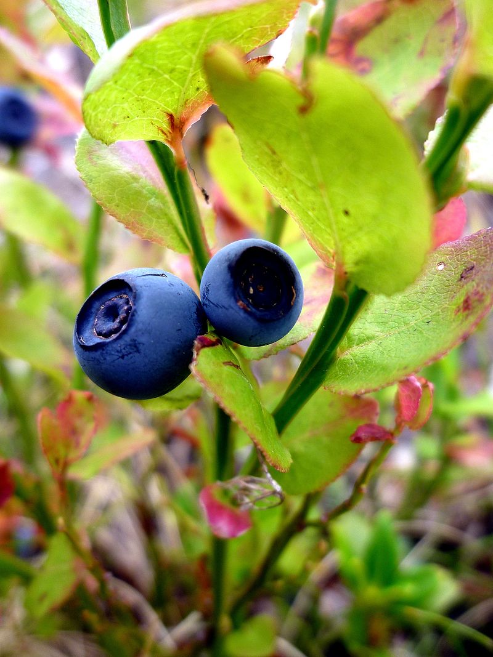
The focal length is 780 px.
Find which of the red-tinged leaf at (x=238, y=396) and the reddish leaf at (x=68, y=429) lies farther from the camera. Return JSON.
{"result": "reddish leaf"}
